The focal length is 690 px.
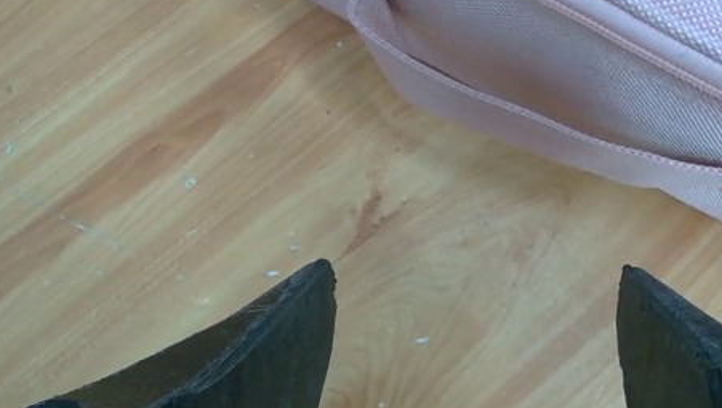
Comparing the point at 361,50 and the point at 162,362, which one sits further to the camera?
the point at 361,50

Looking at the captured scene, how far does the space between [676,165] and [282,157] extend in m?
0.13

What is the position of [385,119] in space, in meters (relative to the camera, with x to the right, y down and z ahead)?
(0.009, -0.030, 0.244)

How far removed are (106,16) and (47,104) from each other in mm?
35

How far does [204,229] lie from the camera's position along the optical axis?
23.9 centimetres

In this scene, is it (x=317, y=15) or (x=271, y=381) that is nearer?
(x=271, y=381)

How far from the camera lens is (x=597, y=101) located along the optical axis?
0.561 feet

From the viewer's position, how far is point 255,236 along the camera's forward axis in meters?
0.24

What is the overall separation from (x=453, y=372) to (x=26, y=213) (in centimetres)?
14.6

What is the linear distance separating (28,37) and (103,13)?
25 mm

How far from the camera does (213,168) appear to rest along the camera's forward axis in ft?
0.79

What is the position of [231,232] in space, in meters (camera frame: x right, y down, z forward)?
(-0.041, 0.009, 0.239)

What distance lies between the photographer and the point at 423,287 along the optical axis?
0.775ft

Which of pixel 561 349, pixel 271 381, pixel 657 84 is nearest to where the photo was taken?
pixel 271 381

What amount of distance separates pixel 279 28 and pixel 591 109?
0.394 ft

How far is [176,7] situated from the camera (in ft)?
0.82

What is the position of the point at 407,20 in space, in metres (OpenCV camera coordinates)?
(0.013, -0.051, 0.191)

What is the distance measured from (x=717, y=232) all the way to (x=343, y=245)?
137 mm

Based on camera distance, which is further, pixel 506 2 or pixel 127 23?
pixel 127 23

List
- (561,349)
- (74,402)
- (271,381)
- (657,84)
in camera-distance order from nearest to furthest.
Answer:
(74,402)
(271,381)
(657,84)
(561,349)

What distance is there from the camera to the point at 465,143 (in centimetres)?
24.3

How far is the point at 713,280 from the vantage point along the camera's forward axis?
0.24m

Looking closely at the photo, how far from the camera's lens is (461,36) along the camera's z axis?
0.18 metres
